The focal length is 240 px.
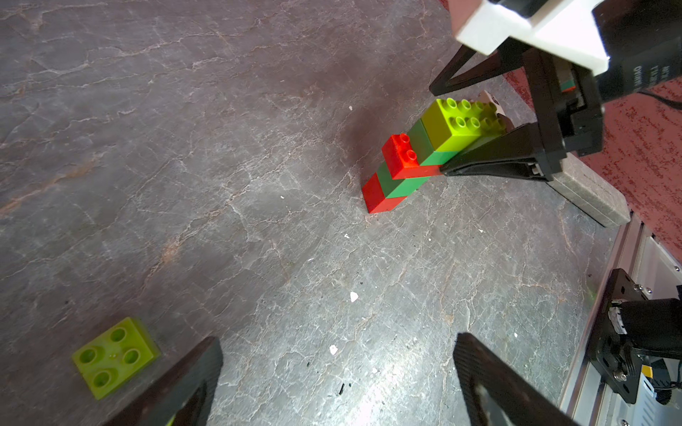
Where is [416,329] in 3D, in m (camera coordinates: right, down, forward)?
(0.082, 0.116, 0.250)

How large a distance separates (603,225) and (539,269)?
244mm

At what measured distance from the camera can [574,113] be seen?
0.143 meters

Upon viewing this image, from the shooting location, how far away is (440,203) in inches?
13.07

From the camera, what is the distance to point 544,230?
0.390 m

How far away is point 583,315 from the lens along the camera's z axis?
1.138ft

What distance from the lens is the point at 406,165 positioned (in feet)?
0.657

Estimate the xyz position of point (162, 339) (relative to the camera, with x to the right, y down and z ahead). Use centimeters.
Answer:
(-13.2, 9.0, 17.9)

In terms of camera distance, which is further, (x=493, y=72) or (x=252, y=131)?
(x=252, y=131)

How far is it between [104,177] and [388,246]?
27.7 cm

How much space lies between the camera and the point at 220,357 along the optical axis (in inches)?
3.76

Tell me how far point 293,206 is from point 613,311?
1.562 ft

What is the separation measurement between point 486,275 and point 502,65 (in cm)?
22.9

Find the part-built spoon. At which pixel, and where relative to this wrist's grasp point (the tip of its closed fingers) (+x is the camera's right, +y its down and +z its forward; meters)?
(413, 162), offset (0.064, -0.089, 0.108)

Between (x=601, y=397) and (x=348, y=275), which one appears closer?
(x=348, y=275)

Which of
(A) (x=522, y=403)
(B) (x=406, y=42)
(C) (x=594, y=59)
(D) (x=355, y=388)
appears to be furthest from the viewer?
(B) (x=406, y=42)

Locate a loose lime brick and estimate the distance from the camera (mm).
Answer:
(114, 355), 152 mm

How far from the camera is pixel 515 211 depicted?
1.257ft

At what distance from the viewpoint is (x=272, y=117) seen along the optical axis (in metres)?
0.290
